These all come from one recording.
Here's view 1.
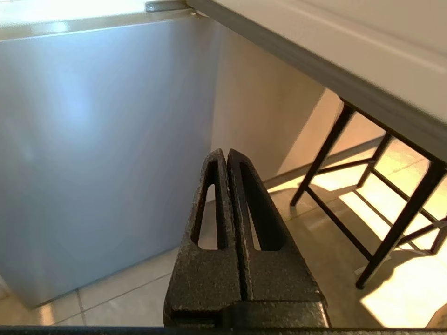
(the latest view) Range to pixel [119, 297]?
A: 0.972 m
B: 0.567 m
A
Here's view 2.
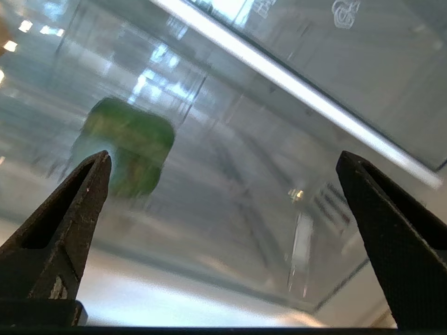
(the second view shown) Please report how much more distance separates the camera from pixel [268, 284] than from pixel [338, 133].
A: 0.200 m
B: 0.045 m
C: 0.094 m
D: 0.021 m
B
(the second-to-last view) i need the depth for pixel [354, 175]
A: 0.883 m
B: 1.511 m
B
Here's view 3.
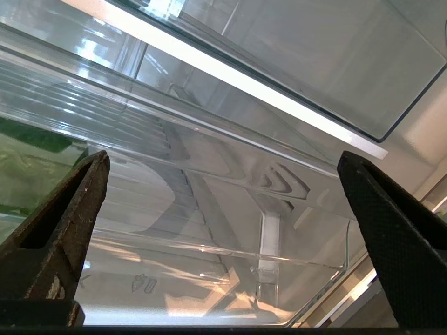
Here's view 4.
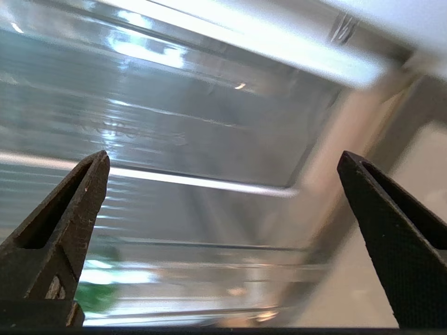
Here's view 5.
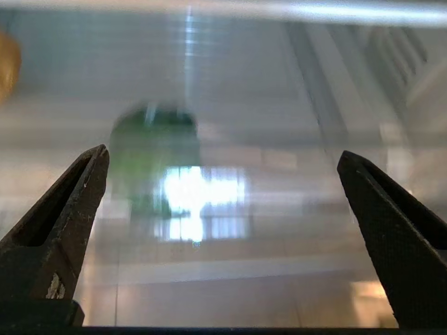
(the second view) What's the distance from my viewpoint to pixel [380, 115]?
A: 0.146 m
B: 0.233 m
B
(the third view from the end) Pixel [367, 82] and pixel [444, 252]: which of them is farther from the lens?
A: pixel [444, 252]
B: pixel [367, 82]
B
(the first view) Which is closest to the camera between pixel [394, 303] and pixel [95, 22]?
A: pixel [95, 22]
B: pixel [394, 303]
A
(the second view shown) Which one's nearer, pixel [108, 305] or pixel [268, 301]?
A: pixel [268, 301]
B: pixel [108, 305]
B
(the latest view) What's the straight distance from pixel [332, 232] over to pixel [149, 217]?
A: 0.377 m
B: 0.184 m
B
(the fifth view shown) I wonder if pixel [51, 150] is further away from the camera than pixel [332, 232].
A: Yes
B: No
B
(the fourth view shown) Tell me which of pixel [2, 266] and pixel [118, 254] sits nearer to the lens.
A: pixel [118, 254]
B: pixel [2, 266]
B
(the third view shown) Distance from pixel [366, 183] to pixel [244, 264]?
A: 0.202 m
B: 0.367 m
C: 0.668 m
A
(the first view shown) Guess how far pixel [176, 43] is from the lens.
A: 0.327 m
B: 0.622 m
B
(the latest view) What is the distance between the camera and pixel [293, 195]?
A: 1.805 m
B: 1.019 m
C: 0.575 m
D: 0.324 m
D
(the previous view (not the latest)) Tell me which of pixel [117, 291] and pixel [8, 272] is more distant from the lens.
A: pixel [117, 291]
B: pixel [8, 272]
A
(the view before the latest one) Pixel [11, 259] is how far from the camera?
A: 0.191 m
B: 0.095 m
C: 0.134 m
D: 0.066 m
D
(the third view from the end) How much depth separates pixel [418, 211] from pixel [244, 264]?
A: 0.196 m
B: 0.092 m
A
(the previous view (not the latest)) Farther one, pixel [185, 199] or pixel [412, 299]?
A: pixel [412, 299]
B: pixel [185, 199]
B
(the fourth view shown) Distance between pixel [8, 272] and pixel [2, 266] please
0.003 m.
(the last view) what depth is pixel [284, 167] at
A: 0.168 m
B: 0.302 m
B
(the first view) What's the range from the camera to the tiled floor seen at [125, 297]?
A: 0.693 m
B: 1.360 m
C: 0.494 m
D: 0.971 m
D
